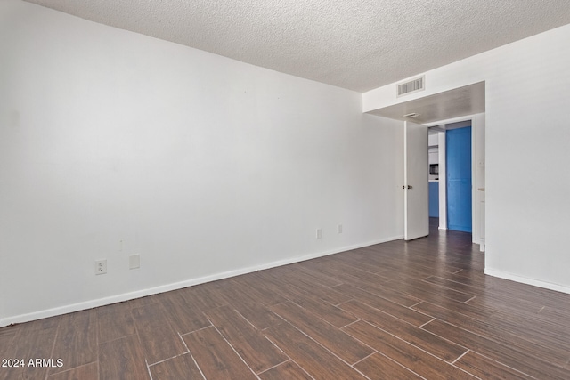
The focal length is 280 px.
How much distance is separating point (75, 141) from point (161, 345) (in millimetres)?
1823

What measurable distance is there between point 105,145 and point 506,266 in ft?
13.8

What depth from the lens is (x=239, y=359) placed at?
5.50 ft

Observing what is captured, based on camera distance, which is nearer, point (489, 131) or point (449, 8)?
point (449, 8)

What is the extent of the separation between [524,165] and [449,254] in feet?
5.34

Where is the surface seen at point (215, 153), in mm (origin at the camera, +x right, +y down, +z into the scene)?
(-771, -403, 3049)

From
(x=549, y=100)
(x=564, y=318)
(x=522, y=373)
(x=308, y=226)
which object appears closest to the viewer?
(x=522, y=373)

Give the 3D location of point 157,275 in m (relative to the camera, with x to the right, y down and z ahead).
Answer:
(-1.26, 0.84, 2.72)

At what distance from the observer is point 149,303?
2.48m

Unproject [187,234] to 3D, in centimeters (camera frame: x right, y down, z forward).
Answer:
(-102, 46, 288)

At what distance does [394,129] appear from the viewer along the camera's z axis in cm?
496

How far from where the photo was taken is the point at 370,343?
1.81 meters

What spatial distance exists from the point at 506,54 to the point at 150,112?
3.73 meters

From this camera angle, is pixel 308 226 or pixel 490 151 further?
pixel 308 226

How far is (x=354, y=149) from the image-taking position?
436cm

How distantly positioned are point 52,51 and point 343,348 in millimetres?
3182

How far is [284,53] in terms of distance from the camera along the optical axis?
3.05m

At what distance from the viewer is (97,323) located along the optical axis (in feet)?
7.02

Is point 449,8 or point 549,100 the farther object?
point 549,100

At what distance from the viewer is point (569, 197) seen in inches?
102

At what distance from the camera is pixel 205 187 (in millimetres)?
2986

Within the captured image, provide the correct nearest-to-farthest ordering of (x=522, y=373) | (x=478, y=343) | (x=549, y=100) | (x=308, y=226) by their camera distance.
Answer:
(x=522, y=373) < (x=478, y=343) < (x=549, y=100) < (x=308, y=226)

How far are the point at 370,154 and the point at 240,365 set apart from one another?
3773 mm
